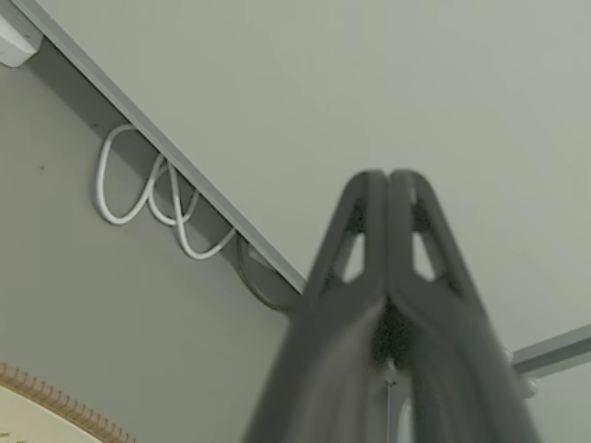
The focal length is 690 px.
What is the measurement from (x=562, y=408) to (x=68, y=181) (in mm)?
737

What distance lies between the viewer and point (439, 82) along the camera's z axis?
0.68m

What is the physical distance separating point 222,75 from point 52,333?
0.29 metres

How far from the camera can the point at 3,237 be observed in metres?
0.68

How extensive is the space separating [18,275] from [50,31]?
9.70 inches

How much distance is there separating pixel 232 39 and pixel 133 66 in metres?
0.11

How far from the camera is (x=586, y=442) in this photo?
103.1 centimetres

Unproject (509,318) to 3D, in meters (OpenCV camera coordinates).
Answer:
(0.278, 0.127, 0.881)

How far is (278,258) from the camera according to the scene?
2.874 ft

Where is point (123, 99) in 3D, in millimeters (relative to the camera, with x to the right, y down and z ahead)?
(-184, -134, 764)

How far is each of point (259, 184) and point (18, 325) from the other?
0.928 ft

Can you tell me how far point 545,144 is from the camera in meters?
0.70

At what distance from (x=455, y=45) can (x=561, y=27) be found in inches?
4.12

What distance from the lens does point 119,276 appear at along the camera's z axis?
30.38 inches

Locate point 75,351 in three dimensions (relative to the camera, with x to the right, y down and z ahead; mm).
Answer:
(-202, 119, 696)

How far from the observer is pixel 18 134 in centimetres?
73.7

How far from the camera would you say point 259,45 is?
69.1 cm

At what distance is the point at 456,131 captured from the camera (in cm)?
71.6
